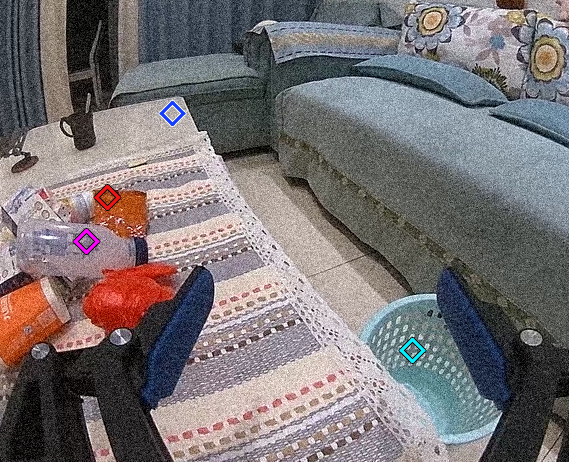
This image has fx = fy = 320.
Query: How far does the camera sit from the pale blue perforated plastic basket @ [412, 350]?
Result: About 531 millimeters.
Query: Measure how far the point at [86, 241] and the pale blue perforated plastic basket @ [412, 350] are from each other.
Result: About 545 millimeters.
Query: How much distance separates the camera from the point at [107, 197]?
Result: About 421 millimeters.
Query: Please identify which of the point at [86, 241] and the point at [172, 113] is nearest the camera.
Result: The point at [86, 241].
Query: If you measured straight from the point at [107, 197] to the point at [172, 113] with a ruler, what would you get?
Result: About 615 millimeters.
